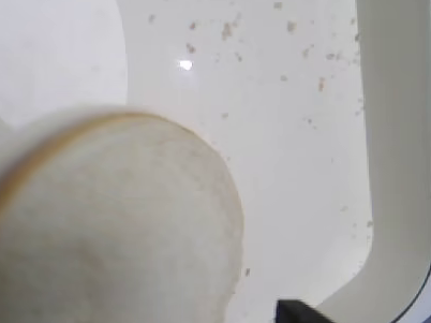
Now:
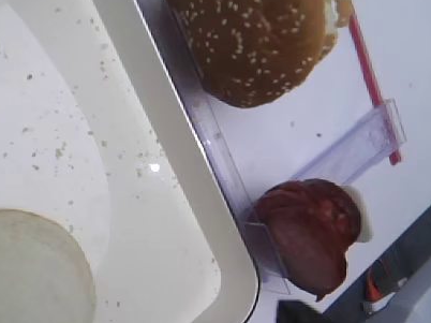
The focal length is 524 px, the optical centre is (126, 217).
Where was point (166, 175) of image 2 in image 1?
[353, 94]
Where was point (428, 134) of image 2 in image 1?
out of view
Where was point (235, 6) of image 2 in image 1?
out of view
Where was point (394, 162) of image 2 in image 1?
out of view
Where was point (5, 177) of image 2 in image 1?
[146, 57]
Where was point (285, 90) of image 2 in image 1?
out of view
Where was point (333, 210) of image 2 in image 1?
out of view
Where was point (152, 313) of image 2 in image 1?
[283, 287]
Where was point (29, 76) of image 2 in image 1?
out of view
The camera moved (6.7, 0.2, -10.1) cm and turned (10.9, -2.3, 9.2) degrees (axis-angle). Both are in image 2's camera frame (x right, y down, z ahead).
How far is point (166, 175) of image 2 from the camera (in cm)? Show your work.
Match in image 1: (353, 94)
Lens distortion: small
With the camera's turn undone = (353, 94) rotated by (-10.9, 2.3, -9.2) degrees = (356, 159)
Disparity in x = 356 − 166 = 190 px
Pixels from centre = 356 − 126 = 230 px
Depth = (focal length × move right − pixels from centre × move ahead) ÷ disparity = (524 × 6.7 − 230 × (-10.1)) ÷ 190 = (3510.8 − (-2323)) ÷ 190 = 5833.8 ÷ 190 = 30.7 cm
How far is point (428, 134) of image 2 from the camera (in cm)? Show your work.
Match in image 1: out of view, so can't triangulate
Depth by eye ≈ 43.3 cm
